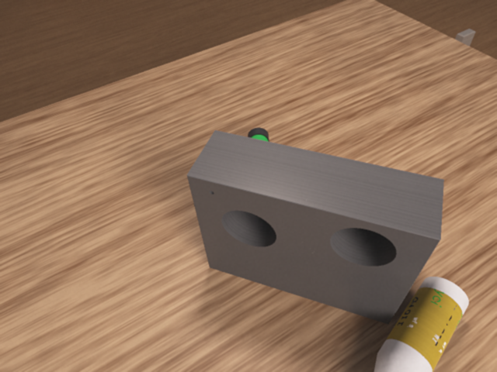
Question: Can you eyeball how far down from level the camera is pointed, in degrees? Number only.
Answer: 49

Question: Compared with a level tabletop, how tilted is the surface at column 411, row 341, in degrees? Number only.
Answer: 12

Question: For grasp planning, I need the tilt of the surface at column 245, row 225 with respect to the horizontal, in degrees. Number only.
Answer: 27

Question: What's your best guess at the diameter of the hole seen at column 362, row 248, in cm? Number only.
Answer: 5.1

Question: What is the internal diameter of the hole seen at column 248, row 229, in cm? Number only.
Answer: 5.3

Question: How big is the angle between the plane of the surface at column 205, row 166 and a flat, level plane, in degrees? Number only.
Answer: 0

